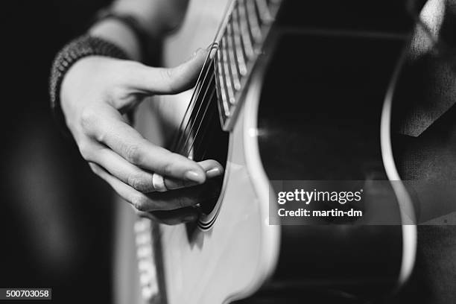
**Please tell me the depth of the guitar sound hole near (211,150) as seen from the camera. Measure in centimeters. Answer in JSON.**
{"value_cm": 56.6}

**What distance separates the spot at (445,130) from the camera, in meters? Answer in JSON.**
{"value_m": 0.545}

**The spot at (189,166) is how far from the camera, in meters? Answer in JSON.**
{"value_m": 0.521}

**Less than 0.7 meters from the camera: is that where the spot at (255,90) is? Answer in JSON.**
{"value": true}

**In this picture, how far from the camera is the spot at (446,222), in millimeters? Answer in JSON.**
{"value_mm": 549}

